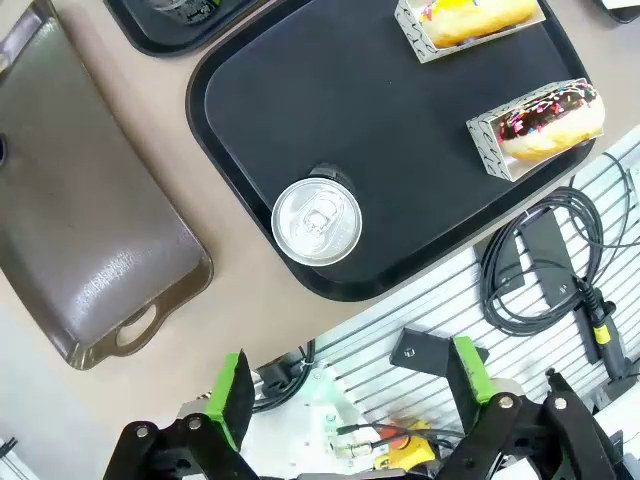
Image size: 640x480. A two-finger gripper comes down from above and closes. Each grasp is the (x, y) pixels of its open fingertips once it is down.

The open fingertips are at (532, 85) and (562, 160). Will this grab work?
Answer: Yes

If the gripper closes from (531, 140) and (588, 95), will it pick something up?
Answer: No

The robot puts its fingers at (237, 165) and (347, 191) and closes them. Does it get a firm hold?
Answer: No

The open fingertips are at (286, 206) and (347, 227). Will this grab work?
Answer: No

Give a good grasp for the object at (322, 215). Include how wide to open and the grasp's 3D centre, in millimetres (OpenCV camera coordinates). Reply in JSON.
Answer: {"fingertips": [[264, 197], [373, 226]], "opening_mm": 73, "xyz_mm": [-1, -22, 232]}

